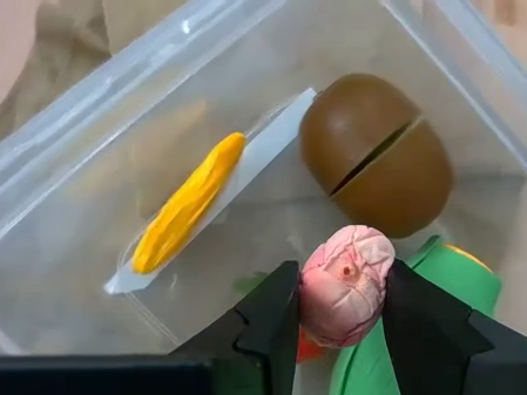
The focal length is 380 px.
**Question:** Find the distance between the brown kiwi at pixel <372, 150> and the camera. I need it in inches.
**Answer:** 5.4

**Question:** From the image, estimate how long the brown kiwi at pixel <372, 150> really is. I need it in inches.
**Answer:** 2.6

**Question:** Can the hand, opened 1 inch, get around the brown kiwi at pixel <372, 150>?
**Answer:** No.

